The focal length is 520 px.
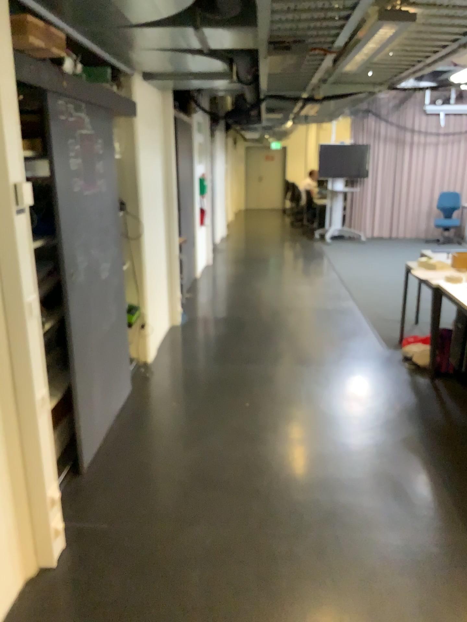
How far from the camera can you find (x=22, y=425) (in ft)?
6.45

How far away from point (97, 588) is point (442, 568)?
1380 mm

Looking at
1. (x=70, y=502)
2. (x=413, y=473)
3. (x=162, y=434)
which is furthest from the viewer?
(x=162, y=434)

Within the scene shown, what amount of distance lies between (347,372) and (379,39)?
97.3 inches

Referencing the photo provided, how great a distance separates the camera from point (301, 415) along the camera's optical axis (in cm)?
339

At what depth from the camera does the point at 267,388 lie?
3799 millimetres

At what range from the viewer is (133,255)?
4.06 metres

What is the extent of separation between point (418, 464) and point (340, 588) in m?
1.03

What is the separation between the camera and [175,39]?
101 inches

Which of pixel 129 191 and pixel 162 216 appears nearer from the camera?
pixel 129 191

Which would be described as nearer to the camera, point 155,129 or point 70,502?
point 70,502

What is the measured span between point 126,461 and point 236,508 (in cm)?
71

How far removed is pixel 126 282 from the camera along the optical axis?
13.2 ft

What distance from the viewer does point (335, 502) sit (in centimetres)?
252

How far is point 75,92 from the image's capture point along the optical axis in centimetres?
249

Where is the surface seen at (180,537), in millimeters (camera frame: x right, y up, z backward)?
(-231, -1026, -2299)

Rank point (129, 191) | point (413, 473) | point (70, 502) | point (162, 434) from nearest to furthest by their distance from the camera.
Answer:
point (70, 502), point (413, 473), point (162, 434), point (129, 191)

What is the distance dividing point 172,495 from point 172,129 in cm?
335

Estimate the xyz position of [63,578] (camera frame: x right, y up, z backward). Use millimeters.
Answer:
(-671, -1089, -2072)

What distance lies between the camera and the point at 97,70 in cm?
318

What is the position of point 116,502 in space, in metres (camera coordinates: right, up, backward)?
(-0.56, -0.96, -2.52)

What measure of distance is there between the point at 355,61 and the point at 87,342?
2039mm

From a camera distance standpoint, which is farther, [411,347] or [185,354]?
[185,354]
